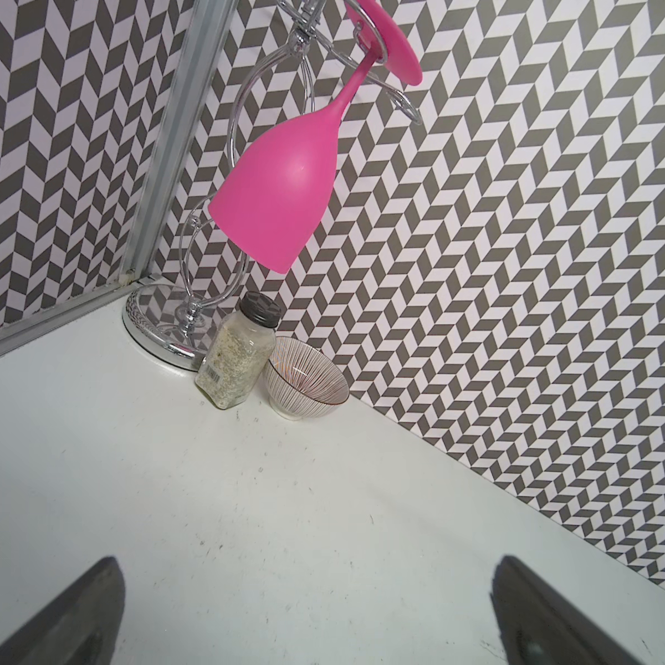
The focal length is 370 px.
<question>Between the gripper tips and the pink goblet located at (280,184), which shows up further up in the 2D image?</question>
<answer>the pink goblet located at (280,184)</answer>
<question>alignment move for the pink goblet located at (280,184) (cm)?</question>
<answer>left: 0.9; up: 7.6</answer>
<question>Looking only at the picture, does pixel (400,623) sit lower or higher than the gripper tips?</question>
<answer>lower</answer>
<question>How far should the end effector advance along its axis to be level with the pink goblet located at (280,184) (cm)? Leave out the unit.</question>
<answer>23.3</answer>
